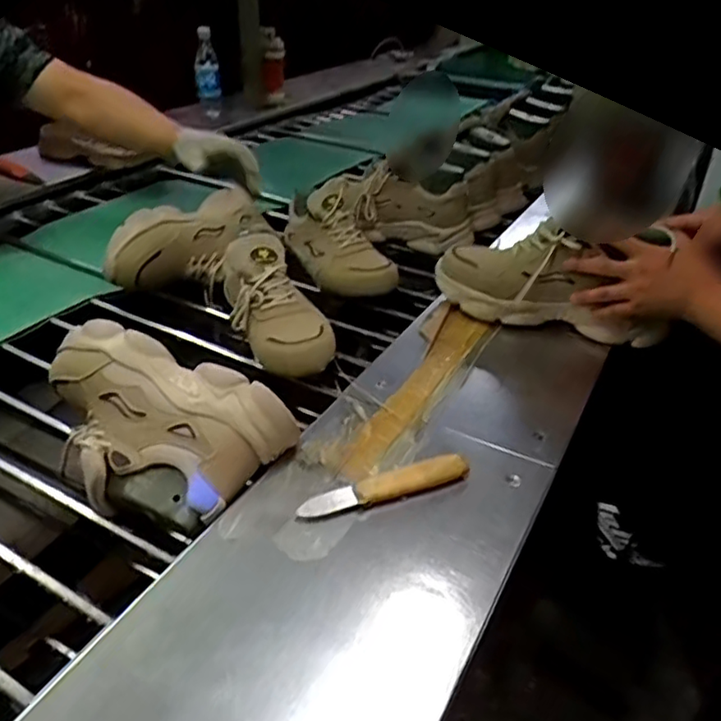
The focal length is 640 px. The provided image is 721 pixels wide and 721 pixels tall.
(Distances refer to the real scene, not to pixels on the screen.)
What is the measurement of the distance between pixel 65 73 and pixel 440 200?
0.654 m

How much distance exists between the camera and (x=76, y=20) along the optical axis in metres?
2.436

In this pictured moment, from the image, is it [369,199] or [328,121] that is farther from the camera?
[328,121]

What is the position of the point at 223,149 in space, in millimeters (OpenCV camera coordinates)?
(-210, -324, 988)

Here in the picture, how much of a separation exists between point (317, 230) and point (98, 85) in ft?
1.530

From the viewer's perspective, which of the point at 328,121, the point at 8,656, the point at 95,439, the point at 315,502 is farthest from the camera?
the point at 328,121

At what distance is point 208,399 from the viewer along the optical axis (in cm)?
57.8

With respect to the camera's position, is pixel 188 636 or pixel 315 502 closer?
pixel 188 636

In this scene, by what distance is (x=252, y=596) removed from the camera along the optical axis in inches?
19.06

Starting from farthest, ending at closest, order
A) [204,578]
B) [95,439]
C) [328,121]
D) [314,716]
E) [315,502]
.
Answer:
1. [328,121]
2. [95,439]
3. [315,502]
4. [204,578]
5. [314,716]

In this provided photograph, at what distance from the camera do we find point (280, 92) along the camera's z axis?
1627 mm

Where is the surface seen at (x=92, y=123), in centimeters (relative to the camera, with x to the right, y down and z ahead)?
(-45.3, -40.0, 108.8)

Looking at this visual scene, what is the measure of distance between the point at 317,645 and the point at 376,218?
0.740 m

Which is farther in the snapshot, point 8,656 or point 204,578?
point 8,656

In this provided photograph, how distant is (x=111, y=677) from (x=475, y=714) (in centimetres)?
84.6

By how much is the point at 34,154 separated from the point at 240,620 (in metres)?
1.212

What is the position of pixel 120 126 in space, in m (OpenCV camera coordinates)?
(-0.400, -0.390, 1.072)

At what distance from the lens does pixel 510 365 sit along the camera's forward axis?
85.7cm

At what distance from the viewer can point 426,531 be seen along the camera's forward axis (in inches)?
21.42

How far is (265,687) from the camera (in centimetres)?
42.7

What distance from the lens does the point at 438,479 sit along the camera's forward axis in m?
0.586

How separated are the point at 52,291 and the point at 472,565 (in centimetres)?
72.0

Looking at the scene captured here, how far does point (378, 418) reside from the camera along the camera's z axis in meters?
0.655
